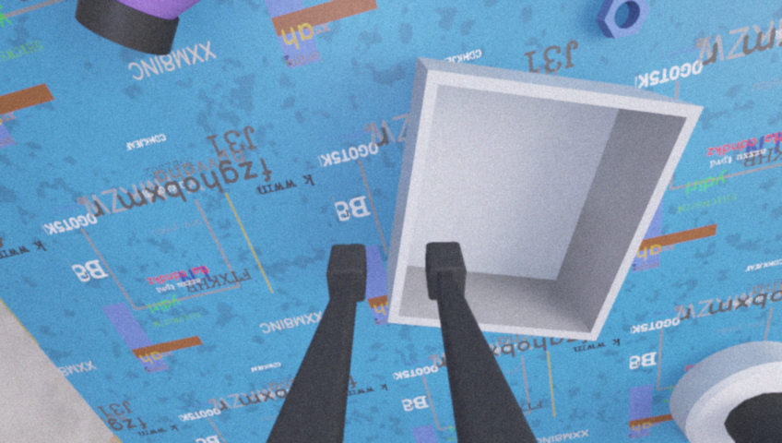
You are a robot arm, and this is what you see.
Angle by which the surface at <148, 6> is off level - 51°
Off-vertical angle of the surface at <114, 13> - 80°
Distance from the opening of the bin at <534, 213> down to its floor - 4 centimetres
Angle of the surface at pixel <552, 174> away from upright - 90°
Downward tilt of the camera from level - 63°
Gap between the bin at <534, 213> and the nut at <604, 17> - 2 centimetres
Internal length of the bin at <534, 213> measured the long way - 10 centimetres
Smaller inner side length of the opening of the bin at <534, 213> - 9 centimetres
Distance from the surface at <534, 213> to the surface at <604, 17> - 9 centimetres
